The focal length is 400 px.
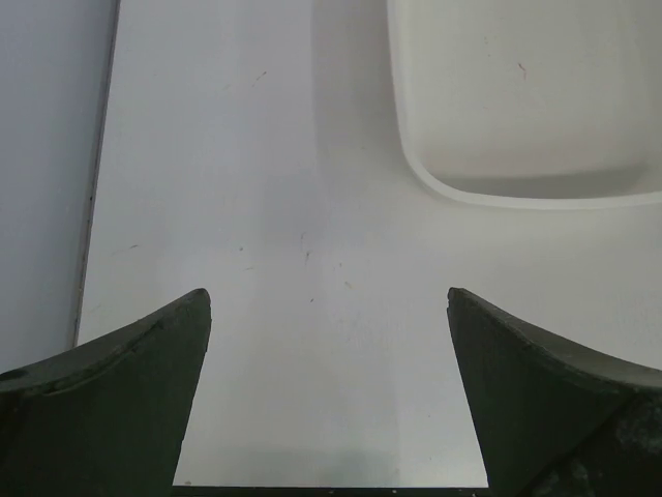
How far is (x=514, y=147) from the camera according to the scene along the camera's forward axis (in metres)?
0.390

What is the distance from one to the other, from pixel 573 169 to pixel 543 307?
136 millimetres

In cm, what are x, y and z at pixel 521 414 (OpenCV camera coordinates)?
(4.3, 3.8, 9.2)

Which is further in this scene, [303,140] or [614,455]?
[303,140]

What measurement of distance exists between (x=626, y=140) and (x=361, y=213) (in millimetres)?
263

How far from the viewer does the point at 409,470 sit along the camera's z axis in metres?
0.340

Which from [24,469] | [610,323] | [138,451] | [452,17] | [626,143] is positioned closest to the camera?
[24,469]

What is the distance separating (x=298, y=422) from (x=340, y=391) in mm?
46

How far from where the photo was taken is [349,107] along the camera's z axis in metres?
0.414

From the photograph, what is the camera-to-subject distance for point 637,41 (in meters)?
0.398

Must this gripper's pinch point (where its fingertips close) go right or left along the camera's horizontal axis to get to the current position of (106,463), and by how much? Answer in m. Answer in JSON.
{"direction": "left", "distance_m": 0.044}

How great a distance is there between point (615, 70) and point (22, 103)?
0.573 metres

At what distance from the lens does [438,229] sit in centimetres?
38.1

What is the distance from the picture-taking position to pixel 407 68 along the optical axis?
1.361ft

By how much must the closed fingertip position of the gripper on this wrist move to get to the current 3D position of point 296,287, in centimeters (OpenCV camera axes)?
(-3.3, 1.7, 23.1)

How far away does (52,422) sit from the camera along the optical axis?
0.215ft

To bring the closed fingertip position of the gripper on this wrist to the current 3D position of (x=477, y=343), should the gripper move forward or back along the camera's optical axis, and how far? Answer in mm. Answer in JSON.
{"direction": "back", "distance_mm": 30}

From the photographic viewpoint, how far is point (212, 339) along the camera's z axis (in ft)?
1.235

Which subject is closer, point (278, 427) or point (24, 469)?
point (24, 469)

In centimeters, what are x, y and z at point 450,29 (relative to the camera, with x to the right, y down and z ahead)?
(12.3, -23.2, 42.1)

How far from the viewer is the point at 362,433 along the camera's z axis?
1.145 ft

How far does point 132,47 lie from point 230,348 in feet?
1.170

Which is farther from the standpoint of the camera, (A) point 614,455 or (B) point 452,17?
(B) point 452,17

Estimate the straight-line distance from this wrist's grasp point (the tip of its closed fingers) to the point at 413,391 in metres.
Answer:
0.241

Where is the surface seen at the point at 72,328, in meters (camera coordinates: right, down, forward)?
(-0.256, 0.078, 0.391)

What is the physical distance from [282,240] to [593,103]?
333mm

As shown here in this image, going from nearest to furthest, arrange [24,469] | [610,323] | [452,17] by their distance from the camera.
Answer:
[24,469] → [610,323] → [452,17]
